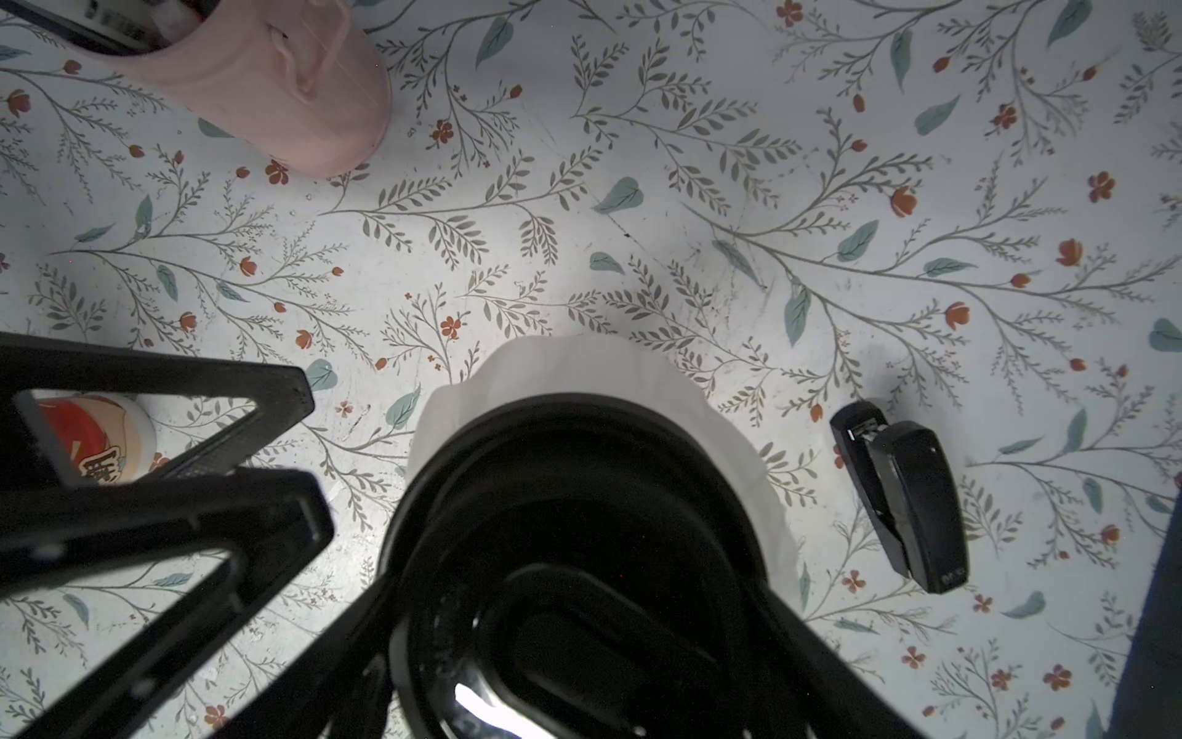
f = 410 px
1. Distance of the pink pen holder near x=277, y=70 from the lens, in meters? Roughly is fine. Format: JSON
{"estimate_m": 0.18}
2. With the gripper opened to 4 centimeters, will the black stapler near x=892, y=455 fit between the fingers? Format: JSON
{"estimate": false}
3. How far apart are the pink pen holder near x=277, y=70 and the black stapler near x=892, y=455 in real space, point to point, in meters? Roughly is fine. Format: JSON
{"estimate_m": 0.35}
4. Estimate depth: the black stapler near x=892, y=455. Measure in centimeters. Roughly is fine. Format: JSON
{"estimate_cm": 22}
